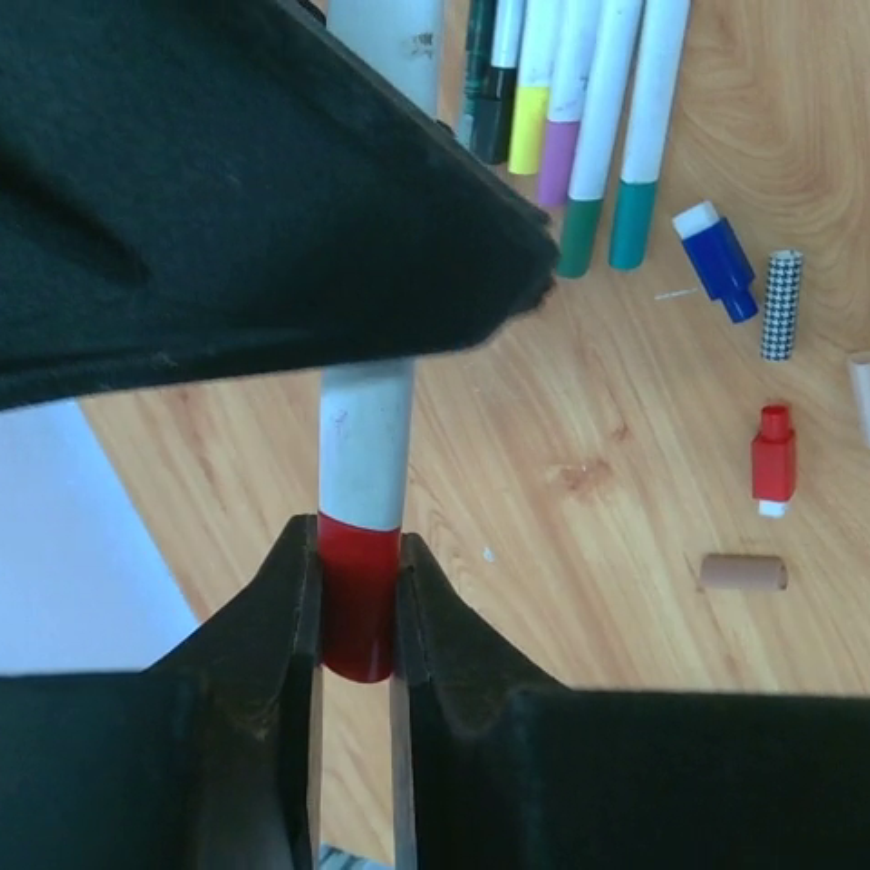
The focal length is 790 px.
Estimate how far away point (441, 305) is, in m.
0.069
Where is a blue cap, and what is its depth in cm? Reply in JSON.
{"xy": [718, 260], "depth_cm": 25.4}
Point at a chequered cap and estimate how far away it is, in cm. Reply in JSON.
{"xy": [782, 303], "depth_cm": 25.0}
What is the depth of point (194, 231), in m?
0.065
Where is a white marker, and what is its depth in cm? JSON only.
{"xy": [368, 444], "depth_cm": 10.4}
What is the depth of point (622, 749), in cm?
3.2
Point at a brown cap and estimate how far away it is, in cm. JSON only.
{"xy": [742, 573], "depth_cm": 30.6}
